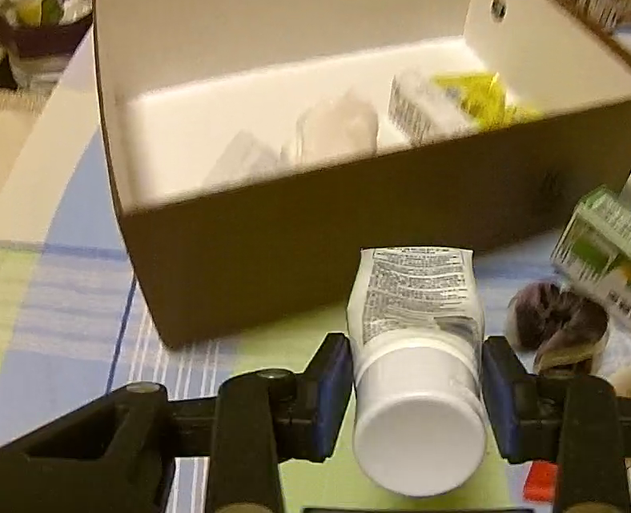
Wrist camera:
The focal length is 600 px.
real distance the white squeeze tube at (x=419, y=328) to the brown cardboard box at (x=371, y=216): 6.8 inches.
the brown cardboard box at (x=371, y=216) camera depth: 12.3 inches.
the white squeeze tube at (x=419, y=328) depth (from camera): 5.6 inches.
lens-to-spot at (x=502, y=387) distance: 4.5 inches.
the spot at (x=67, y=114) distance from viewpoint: 18.5 inches.
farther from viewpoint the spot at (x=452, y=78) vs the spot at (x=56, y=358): The spot at (x=452, y=78).
